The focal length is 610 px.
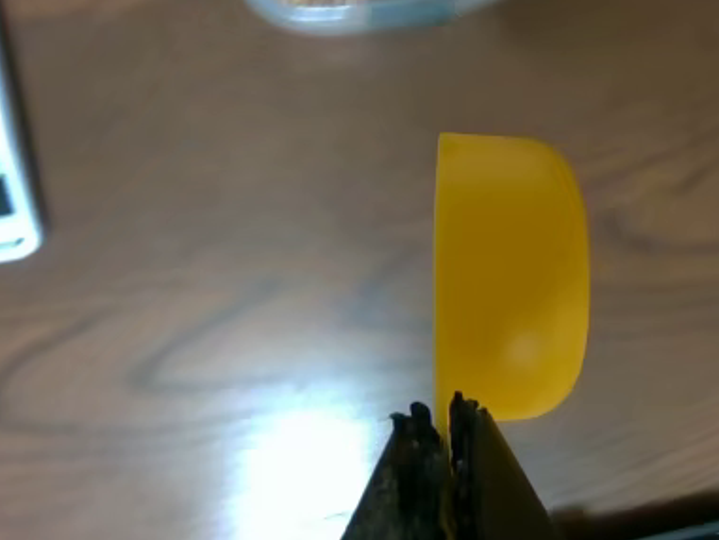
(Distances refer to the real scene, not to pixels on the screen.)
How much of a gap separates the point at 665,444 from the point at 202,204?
1.100 ft

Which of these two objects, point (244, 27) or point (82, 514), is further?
point (82, 514)

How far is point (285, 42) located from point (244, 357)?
0.645 ft

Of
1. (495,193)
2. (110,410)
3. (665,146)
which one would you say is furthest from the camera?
(110,410)

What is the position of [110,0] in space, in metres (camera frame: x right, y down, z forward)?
(-0.149, -0.162, 0.377)

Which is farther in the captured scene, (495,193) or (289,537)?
(289,537)

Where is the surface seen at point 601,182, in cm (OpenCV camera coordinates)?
(15.4, -5.6, 37.2)

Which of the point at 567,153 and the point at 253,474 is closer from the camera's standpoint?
the point at 567,153

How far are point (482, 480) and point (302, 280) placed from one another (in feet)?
1.06

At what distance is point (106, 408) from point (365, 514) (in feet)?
1.24

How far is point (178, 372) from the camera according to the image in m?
0.40

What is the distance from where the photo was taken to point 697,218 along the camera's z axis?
371 mm

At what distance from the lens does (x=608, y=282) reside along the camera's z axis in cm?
37.9

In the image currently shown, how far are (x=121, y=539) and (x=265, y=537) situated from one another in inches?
3.55

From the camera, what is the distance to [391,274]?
38.6 centimetres

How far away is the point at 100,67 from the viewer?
0.38 m

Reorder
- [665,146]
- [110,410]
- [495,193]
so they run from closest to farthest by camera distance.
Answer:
[495,193], [665,146], [110,410]

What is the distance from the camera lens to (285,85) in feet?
1.24

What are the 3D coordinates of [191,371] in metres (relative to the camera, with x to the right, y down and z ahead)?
(-0.103, 0.063, 0.399)

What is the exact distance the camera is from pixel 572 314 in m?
0.11

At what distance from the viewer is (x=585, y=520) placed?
39.7 centimetres

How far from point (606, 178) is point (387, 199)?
140mm

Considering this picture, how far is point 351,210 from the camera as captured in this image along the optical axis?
1.258 feet
